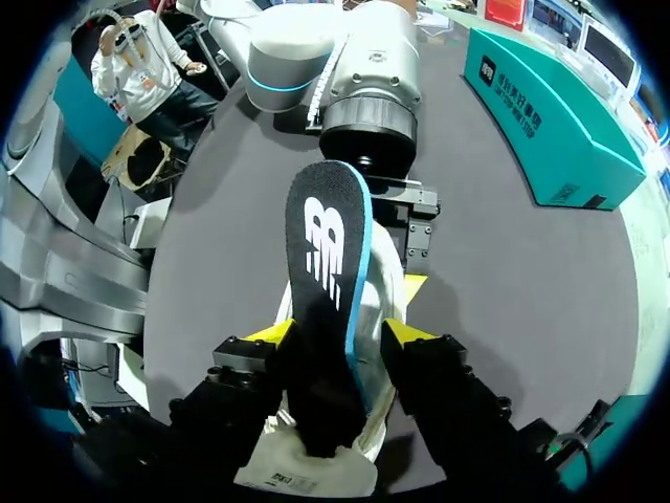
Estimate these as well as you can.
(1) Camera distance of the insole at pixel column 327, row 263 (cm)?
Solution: ~11.5cm
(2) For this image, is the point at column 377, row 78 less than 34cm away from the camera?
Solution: yes
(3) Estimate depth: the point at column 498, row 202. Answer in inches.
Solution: ~9.1in
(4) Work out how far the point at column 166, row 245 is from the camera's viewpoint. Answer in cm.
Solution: ~29.7cm
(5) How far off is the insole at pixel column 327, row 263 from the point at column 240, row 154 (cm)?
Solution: ~32.3cm
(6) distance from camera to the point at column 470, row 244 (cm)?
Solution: ~22.1cm
